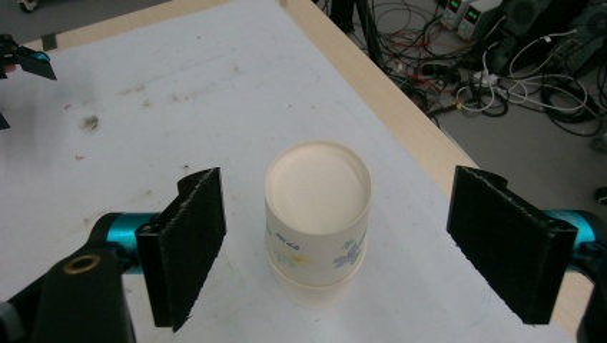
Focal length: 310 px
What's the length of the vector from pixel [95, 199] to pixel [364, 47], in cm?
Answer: 136.5 cm
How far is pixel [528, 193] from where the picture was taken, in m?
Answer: 1.097 m
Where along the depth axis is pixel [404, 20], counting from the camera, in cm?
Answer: 162.0 cm
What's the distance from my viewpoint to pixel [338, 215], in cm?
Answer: 15.1 cm
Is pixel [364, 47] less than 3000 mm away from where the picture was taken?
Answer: Yes
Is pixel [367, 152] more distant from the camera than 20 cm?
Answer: Yes
